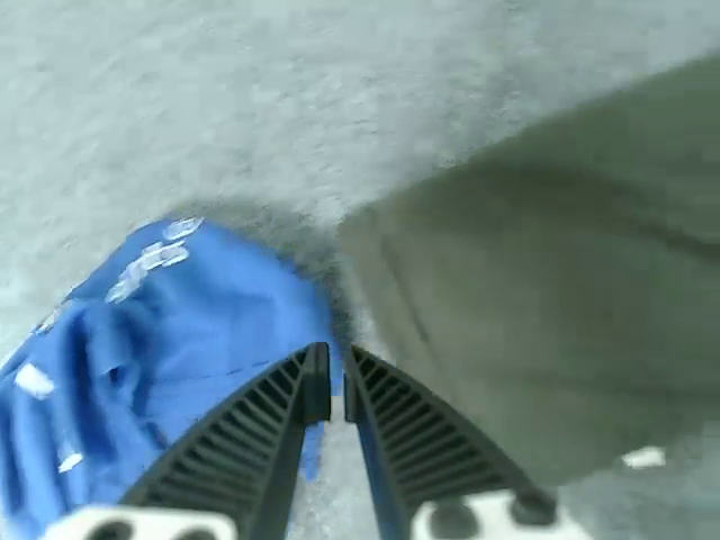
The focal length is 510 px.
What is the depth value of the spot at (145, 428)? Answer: 21.7 centimetres
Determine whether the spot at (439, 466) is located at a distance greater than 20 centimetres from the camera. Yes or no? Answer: no
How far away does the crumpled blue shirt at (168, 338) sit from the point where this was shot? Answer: 21.5 centimetres
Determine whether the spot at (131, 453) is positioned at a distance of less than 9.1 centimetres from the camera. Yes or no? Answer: no
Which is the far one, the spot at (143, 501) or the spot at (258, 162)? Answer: the spot at (258, 162)
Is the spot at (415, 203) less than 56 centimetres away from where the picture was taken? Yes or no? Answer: yes
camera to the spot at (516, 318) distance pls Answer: 24.0 centimetres
